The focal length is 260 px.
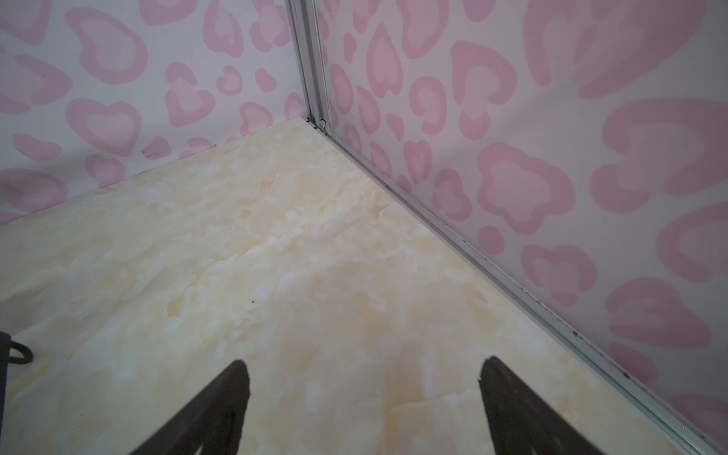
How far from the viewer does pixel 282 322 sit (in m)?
0.215

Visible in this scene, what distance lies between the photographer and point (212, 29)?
1.153ft

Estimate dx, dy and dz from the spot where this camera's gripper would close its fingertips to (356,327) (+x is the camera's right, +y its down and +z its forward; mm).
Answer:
(-3, 25, 115)

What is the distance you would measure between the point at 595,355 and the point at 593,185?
0.150m

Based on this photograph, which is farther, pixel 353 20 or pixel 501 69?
pixel 353 20

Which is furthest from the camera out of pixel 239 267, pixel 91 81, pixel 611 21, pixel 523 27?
pixel 91 81

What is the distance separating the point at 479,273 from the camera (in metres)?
0.235

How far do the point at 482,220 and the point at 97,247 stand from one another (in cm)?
43.1

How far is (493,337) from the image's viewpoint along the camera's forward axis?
0.199m

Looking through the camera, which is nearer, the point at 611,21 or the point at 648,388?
the point at 611,21

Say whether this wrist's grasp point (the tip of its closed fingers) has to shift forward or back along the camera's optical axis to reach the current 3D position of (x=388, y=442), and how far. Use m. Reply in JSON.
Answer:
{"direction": "forward", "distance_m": 0.067}

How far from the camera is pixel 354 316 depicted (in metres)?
0.216

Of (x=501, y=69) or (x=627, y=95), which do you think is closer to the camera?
(x=627, y=95)

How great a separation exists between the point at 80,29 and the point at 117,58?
1.35 inches

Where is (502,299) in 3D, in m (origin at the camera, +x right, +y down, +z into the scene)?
(0.121, 0.057, 0.218)

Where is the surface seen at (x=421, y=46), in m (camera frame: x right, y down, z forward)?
(0.062, -0.178, 0.264)

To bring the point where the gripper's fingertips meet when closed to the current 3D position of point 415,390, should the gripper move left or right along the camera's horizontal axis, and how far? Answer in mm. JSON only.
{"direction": "right", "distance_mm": 39}

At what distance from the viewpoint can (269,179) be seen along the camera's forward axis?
341mm

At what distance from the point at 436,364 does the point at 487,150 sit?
0.191m

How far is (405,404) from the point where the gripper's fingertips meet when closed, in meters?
0.106

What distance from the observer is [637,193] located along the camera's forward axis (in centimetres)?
17.2

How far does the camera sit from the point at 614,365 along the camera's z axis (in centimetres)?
22.7

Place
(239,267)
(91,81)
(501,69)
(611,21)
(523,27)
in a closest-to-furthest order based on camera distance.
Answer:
(611,21) < (523,27) < (501,69) < (239,267) < (91,81)

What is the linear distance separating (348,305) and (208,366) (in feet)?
0.379

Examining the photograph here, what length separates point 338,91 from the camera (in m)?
0.432

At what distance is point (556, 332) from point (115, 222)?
49.8 cm

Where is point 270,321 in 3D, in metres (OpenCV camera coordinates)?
(-0.078, 0.074, 0.216)
